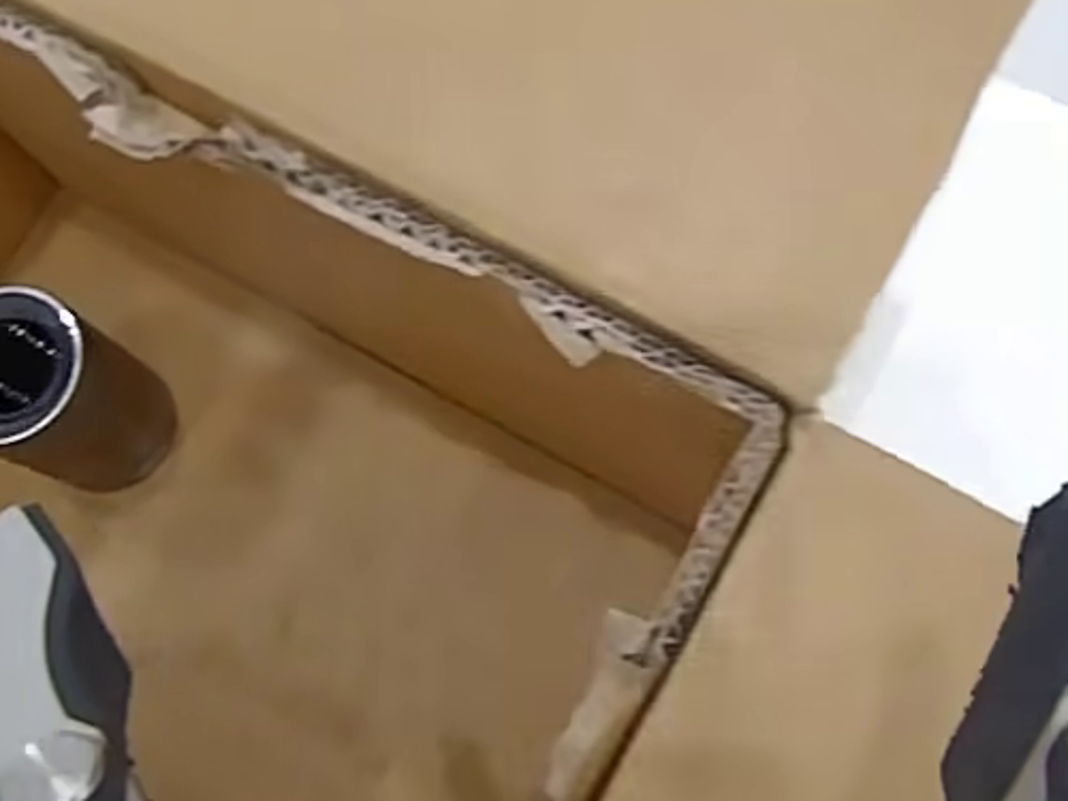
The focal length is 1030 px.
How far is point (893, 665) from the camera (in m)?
0.19
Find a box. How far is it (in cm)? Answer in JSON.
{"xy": [483, 71], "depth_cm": 21.7}
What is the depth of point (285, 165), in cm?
22.9
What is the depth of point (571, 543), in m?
0.35
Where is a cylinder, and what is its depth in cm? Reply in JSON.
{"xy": [18, 377], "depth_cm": 33.2}
